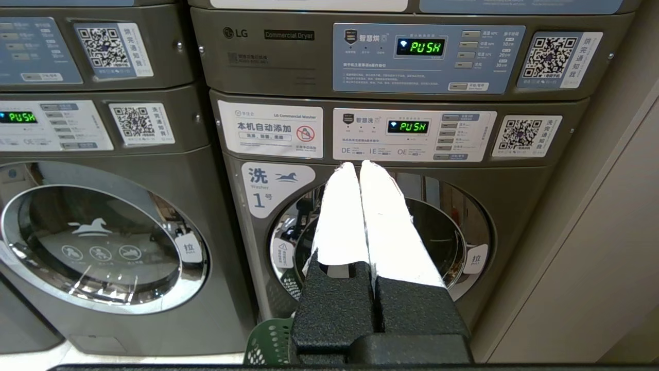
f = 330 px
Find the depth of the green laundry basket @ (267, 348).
0.988 metres

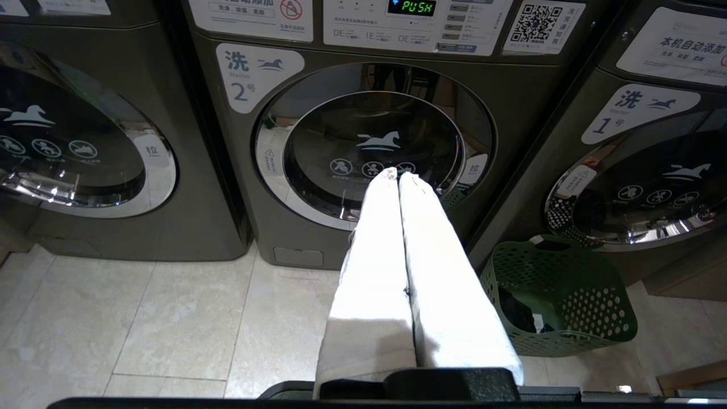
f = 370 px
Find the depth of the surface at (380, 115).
0.750 metres

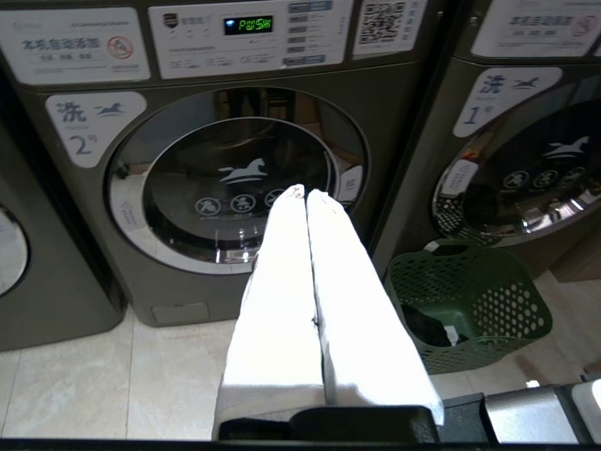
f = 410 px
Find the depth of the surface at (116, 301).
1.181 metres

